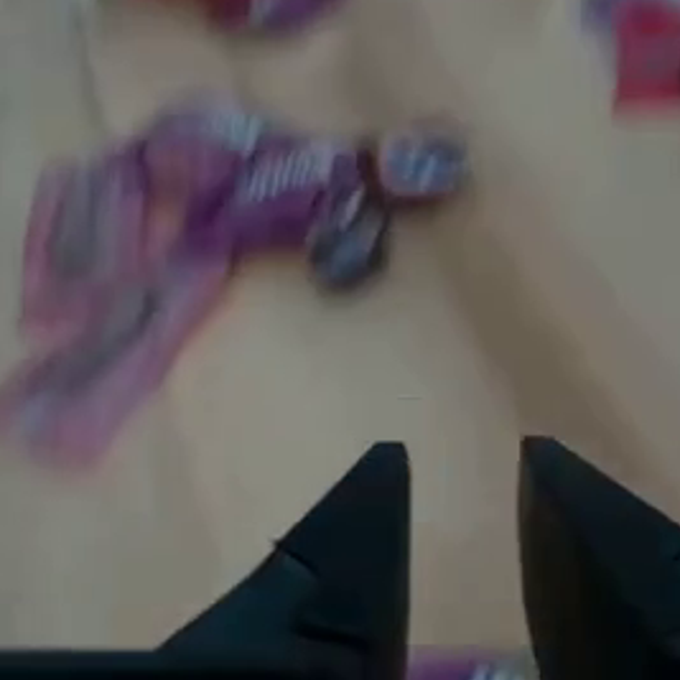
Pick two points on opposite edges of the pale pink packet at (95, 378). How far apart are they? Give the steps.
Physical size ≈ 10.9 cm
Edges: (24, 445), (223, 259)
Size in the image = √((223 − 24)² + (445 − 259)²) = 272 px
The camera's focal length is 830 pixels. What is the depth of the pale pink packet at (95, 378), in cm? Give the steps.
Distance from the camera = focal length × physical size / size in the image = 830 × 10.9 / 272 = 33.3 cm
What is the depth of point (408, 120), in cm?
39.1
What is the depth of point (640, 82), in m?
0.375
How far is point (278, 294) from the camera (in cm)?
34.0
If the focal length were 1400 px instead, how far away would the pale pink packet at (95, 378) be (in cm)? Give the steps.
Distance from the camera = focal length × physical size / size in the image = 1400 × 10.9 / 272 = 56.1 cm
